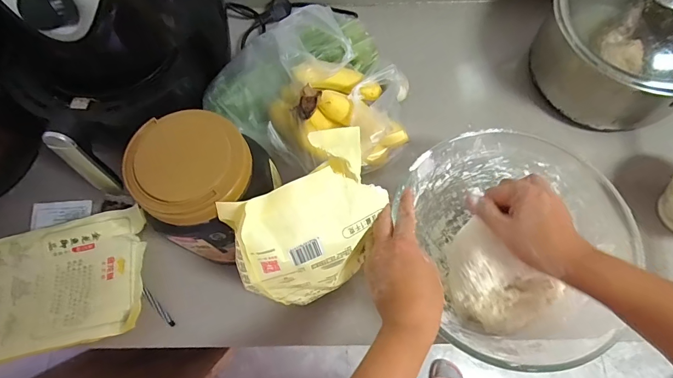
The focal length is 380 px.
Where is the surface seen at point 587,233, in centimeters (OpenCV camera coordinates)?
(30.6, 5.4, 46.3)

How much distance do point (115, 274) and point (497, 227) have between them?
469mm

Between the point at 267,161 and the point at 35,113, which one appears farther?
the point at 35,113

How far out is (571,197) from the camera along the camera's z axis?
0.472m

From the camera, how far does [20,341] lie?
18.30 inches

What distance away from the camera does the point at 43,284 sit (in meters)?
0.493

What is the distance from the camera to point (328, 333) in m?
0.510

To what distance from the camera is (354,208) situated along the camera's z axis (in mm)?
364

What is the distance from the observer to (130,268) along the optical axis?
500 millimetres

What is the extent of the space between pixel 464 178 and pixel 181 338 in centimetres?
43.6

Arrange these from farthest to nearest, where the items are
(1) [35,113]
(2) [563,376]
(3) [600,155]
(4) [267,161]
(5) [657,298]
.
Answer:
(2) [563,376] > (3) [600,155] > (1) [35,113] > (4) [267,161] > (5) [657,298]

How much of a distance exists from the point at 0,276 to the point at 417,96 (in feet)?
2.263

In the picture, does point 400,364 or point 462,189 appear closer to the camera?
point 400,364

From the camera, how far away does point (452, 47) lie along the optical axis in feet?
2.293

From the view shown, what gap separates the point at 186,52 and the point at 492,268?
48.4 cm

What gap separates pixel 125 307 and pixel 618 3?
83.6 centimetres

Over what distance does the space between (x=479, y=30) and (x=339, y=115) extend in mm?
367

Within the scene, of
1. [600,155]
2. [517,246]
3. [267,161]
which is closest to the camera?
[517,246]

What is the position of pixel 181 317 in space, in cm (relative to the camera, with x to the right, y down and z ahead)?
(-20.8, 17.2, 50.8)

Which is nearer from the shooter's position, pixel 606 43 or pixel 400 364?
pixel 400 364

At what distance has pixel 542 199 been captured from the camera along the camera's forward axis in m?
0.382

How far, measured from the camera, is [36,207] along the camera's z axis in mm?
550

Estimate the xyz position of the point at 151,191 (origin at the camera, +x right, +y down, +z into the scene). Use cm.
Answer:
(-16.3, 0.2, 33.5)
